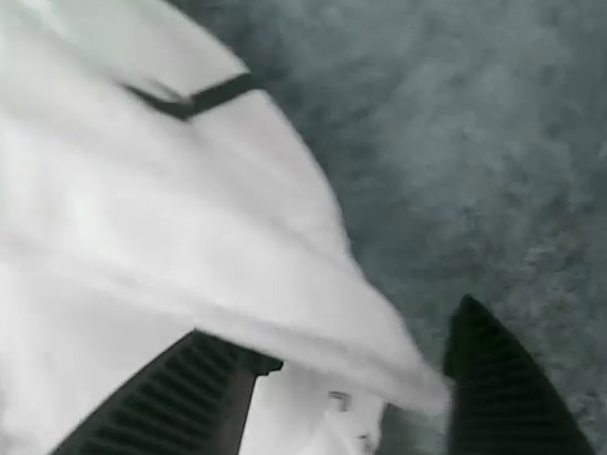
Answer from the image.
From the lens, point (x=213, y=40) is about 125mm away.
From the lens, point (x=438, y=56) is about 125mm away.
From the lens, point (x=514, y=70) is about 125mm away.
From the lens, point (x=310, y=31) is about 124mm away.
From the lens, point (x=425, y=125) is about 129mm away.
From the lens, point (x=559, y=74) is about 125mm away.
